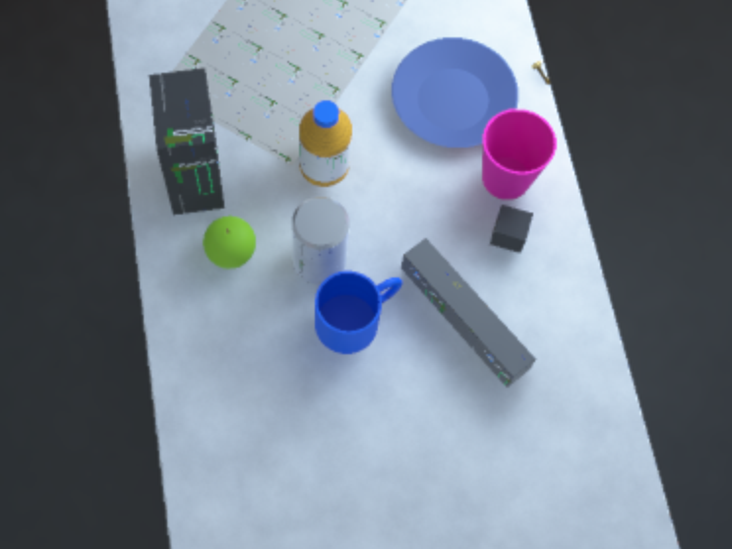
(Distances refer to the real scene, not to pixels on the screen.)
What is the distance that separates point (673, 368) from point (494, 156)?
854 millimetres

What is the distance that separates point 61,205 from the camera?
2252 millimetres

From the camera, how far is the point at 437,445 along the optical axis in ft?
4.54

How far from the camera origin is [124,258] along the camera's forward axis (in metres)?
2.22

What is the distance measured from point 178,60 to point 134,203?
0.708ft

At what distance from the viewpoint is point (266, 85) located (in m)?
1.54

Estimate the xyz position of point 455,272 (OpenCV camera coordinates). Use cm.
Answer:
(10.6, -0.3, 141.2)

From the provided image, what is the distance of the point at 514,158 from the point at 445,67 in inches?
6.16

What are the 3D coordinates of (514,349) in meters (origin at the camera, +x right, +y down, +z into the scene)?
(0.171, 0.086, 1.382)

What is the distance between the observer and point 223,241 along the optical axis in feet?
4.59

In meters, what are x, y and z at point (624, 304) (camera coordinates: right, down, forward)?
(0.478, 0.054, 2.235)

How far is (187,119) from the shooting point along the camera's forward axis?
1.32m

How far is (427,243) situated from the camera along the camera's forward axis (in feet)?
4.67

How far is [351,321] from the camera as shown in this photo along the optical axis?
4.684 feet

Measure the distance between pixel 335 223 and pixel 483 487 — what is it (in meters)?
0.34

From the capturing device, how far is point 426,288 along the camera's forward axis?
142.7cm

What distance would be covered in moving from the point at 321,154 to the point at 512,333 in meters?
0.31
